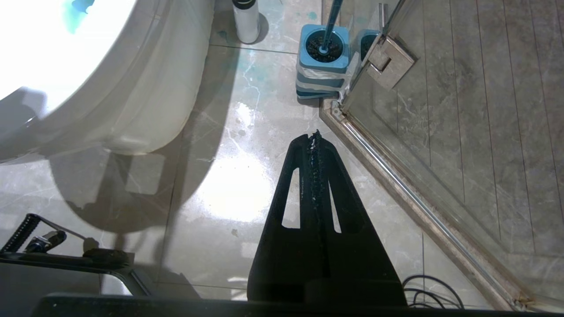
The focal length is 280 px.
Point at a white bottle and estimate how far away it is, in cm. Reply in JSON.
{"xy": [243, 20], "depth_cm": 67.9}
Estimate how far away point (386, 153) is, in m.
0.66
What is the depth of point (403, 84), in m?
0.45
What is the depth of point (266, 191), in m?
0.68
